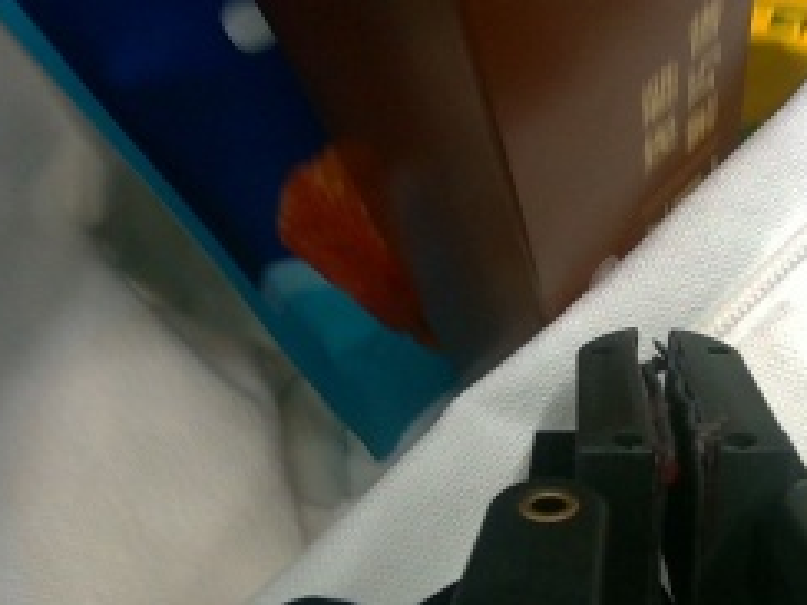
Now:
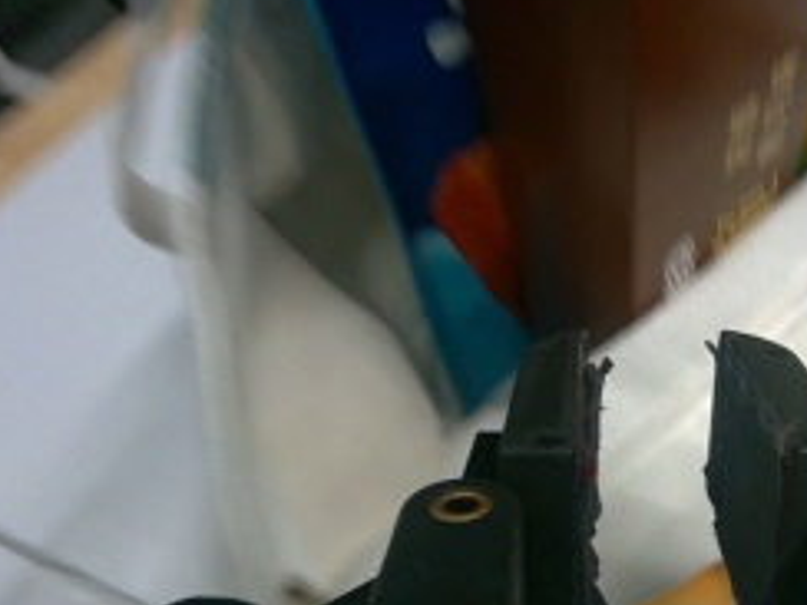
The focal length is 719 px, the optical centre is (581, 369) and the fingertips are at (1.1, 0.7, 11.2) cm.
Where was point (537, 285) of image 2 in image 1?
[433, 303]
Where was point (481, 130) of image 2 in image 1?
[322, 137]
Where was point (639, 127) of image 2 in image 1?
[507, 123]
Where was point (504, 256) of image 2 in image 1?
[387, 277]
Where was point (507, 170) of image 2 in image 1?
[360, 176]
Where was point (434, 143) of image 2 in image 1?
[257, 152]
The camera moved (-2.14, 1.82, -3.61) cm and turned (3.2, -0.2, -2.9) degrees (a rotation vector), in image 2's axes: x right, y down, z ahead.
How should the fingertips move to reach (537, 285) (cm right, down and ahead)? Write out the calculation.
Same point in image 1: (433, 303)
Lens distortion: small
Without the rotation = (433, 303) rotated by (-3.2, 0.2, 2.9) degrees = (439, 336)
Parallax in x = 439 − 537 = -98 px
Pixels from centre = 439 − 581 = -142 px
Depth = (focal length × move right − pixels from centre × move ahead) / parallax = (719 × (-2.14) − (-142) × (-3.61)) / (-98) = (-1538.66 − 512.62) / (-98) = -2051.28 / (-98) = 20.9 cm
Right of the camera = (x − centre x) × depth / focal length = (537 − 581) × 20.9 / 719 = -1.3 cm
Down from the camera = (y − centre y) × depth / focal length = (285 − 369) × 20.9 / 719 = -2.4 cm
From the fingertips = (right, down, depth) − fingertips = (-1.3, -2.4, 20.9) − (1.1, 0.7, 11.2) = (-2.4, -3.1, 9.7) cm
Would the fingertips close on that exact spot? no
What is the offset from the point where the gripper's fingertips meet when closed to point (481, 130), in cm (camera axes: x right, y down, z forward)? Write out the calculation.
Same point in image 1: (322, 137)
Lens distortion: small
Without the rotation = (322, 137) rotated by (-3.2, 0.2, 2.9) degrees = (340, 168)
Parallax in x = 340 − 481 = -141 px
Pixels from centre = 340 − 581 = -241 px
Depth = (focal length × move right − pixels from centre × move ahead) / parallax = (719 × (-2.14) − (-241) × (-3.61)) / (-141) = (-1538.66 − 870.01) / (-141) = -2408.67 / (-141) = 17.1 cm
Right of the camera = (x − centre x) × depth / focal length = (481 − 581) × 17.1 / 719 = -2.4 cm
Down from the camera = (y − centre y) × depth / focal length = (130 − 369) × 17.1 / 719 = -5.7 cm
From the fingertips = (right, down, depth) − fingertips = (-2.4, -5.7, 17.1) − (1.1, 0.7, 11.2) = (-3.5, -6.4, 5.9) cm
Would the fingertips close on that exact spot? no
